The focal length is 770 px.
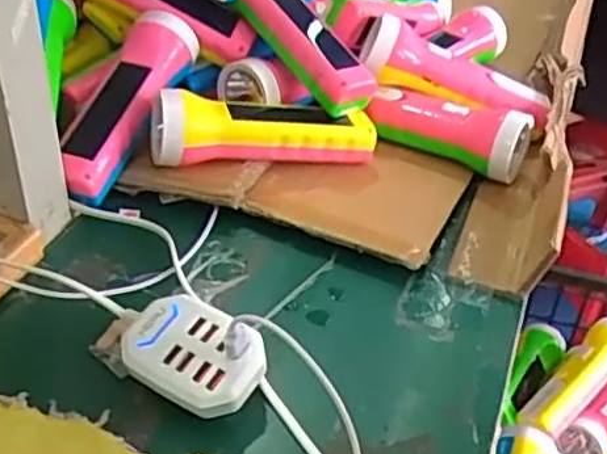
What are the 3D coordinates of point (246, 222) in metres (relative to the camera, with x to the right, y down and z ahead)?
(-0.039, -0.003, 0.520)

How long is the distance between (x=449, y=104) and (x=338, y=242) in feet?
0.520

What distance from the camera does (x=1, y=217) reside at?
47.3 centimetres

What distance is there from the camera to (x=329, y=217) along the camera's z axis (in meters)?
0.526

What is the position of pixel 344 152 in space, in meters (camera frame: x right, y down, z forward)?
(0.031, -0.055, 0.567)

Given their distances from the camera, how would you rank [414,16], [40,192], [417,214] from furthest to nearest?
[414,16] > [417,214] > [40,192]

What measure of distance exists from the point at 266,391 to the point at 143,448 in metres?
0.067

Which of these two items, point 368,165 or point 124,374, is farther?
point 368,165

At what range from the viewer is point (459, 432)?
0.404 m

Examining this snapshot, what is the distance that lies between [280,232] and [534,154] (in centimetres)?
22.9

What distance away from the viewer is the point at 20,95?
0.438 m

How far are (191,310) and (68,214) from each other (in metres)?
0.145

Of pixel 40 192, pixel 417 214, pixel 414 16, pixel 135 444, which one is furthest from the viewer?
pixel 414 16

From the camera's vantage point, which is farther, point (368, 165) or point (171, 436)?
point (368, 165)

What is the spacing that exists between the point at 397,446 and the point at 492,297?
0.136m

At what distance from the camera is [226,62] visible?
23.17 inches

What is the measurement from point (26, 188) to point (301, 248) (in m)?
0.176

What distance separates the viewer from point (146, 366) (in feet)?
1.281

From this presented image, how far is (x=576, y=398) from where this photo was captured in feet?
2.525

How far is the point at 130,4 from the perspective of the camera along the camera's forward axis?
1.938ft

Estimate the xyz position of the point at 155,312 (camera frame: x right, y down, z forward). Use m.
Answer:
(-0.080, 0.046, 0.413)

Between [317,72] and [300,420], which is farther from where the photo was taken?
[317,72]

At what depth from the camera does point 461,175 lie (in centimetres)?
57.8
